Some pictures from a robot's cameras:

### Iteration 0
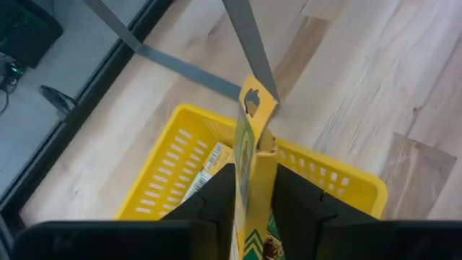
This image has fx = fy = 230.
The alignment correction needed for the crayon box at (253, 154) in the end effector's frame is 0.1 inches left and 0.9 inches up.

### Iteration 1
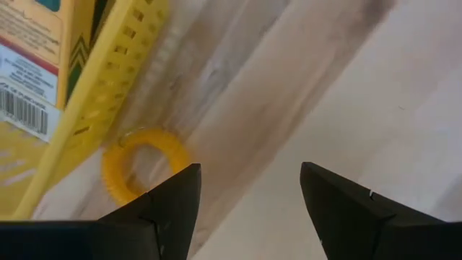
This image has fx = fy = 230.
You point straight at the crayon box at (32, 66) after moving 3.5 inches left and 1.9 inches up.

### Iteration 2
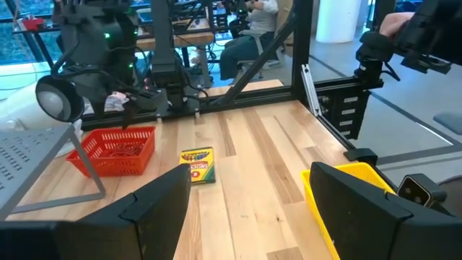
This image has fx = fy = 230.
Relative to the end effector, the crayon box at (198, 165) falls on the left.
